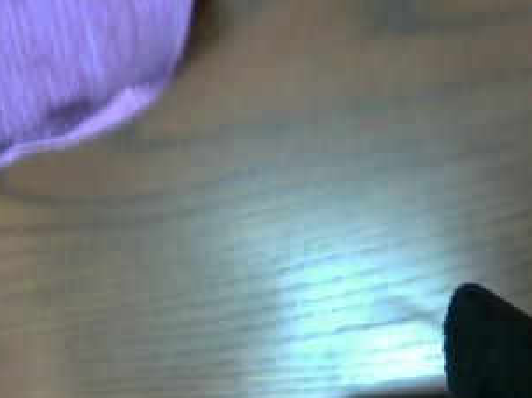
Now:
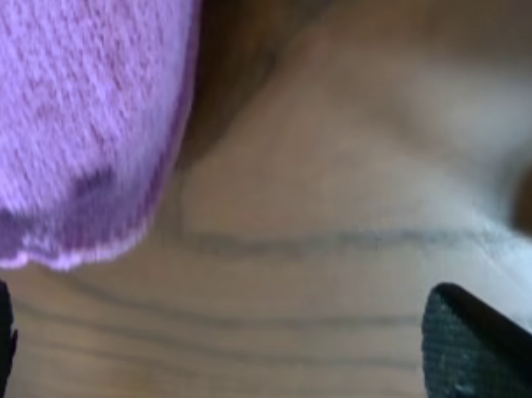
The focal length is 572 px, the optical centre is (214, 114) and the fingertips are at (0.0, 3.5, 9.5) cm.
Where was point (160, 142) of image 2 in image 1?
[147, 76]
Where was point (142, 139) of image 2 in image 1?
[126, 77]
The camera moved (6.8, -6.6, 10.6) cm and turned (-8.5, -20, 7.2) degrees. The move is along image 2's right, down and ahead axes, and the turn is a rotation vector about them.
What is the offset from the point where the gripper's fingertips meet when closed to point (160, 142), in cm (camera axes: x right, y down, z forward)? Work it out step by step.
Same point in image 1: (147, 76)
Lens distortion: small
With the camera's turn undone = (147, 76) rotated by (8.5, 20, -7.2) degrees = (340, -17)
Shift in x = 340 − 160 = 180 px
Pixels from centre = 340 − 214 = 126 px
Depth = (focal length × move right − pixels from centre × move ahead) / shift = (572 × 6.8 − 126 × 10.6) / 180 = (3889.6 − 1335.6) / 180 = 2554 / 180 = 14.2 cm
Right of the camera = (x − centre x) × depth / focal length = (160 − 214) × 14.2 / 572 = -1.3 cm
Down from the camera = (y − centre y) × depth / focal length = (142 − 114) × 14.2 / 572 = 0.7 cm
From the fingertips = (right, down, depth) − fingertips = (-1.3, 0.7, 14.2) − (0.0, 3.5, 9.5) = (-1.3, -2.8, 4.7) cm
Is that point where the fingertips would close? no
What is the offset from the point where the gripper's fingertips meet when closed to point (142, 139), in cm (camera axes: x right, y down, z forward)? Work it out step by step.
Same point in image 1: (126, 77)
Lens distortion: small
With the camera's turn undone = (126, 77) rotated by (8.5, 20, -7.2) degrees = (318, -12)
Shift in x = 318 − 142 = 176 px
Pixels from centre = 318 − 214 = 104 px
Depth = (focal length × move right − pixels from centre × move ahead) / shift = (572 × 6.8 − 104 × 10.6) / 176 = (3889.6 − 1102.4) / 176 = 2787.2 / 176 = 15.8 cm
Right of the camera = (x − centre x) × depth / focal length = (142 − 214) × 15.8 / 572 = -2.0 cm
Down from the camera = (y − centre y) × depth / focal length = (139 − 114) × 15.8 / 572 = 0.7 cm
From the fingertips = (right, down, depth) − fingertips = (-2.0, 0.7, 15.8) − (0.0, 3.5, 9.5) = (-2.0, -2.8, 6.3) cm
Is that point where the fingertips would close? no
